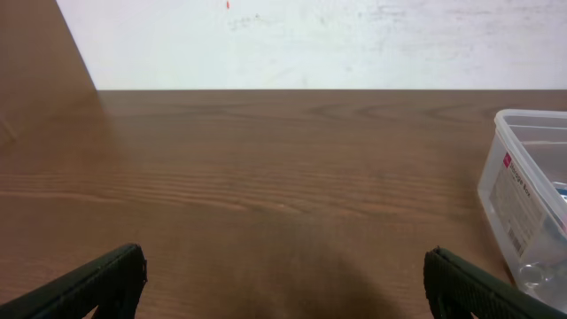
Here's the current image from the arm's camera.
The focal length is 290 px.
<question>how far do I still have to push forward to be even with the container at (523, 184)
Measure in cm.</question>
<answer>12.4 cm</answer>
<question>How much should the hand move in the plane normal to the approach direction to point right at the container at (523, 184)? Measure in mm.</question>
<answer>Right: 189 mm / down: 45 mm</answer>
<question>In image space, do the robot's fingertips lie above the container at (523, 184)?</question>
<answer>No</answer>
